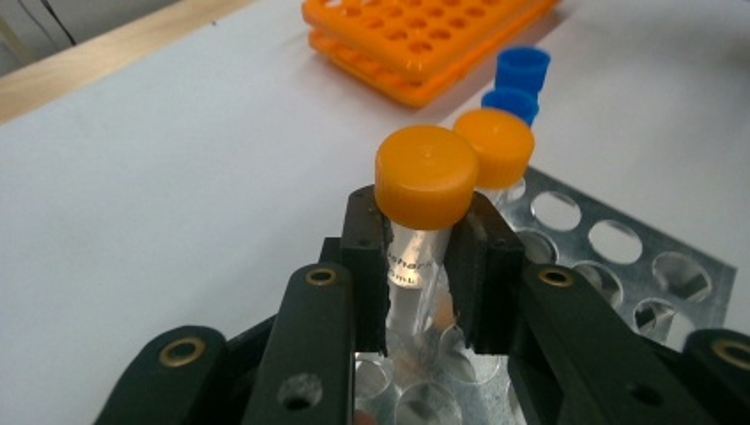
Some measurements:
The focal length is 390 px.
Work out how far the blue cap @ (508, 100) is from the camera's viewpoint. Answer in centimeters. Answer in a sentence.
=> Along the camera's viewing axis, the blue cap @ (508, 100) is 9.3 cm out.
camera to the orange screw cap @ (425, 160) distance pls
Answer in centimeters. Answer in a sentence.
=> Seen from the camera, the orange screw cap @ (425, 160) lies at a depth of 7.5 cm.
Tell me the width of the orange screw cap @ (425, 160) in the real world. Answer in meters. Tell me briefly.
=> The orange screw cap @ (425, 160) has a width of 0.020 m.
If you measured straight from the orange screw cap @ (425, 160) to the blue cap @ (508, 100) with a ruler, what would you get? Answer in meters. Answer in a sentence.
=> The direct distance between the orange screw cap @ (425, 160) and the blue cap @ (508, 100) works out to 0.033 m.
